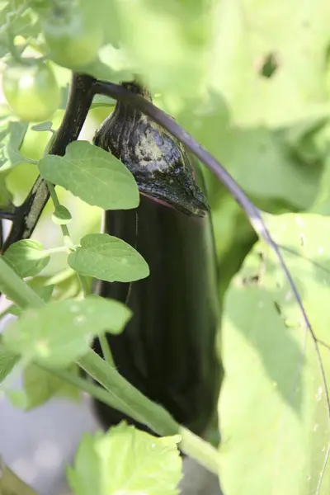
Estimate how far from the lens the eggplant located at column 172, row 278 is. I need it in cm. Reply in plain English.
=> The camera sees the eggplant located at column 172, row 278 at a depth of 44.5 cm.
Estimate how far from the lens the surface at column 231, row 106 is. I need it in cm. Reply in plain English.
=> The camera sees the surface at column 231, row 106 at a depth of 44.6 cm.
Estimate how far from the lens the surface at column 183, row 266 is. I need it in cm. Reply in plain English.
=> The camera sees the surface at column 183, row 266 at a depth of 44.7 cm.
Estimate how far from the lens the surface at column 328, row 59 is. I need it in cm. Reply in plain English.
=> The camera sees the surface at column 328, row 59 at a depth of 46.4 cm.
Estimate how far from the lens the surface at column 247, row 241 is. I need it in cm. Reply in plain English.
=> The camera sees the surface at column 247, row 241 at a depth of 50.0 cm.
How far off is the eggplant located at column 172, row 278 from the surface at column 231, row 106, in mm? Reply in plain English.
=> The straight-line distance between the surface at column 231, row 106 and the eggplant located at column 172, row 278 is 118 mm.
